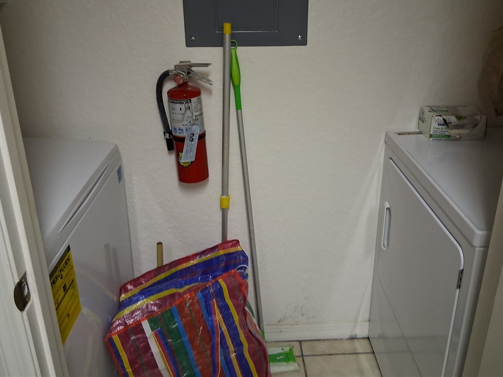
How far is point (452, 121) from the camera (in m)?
1.539
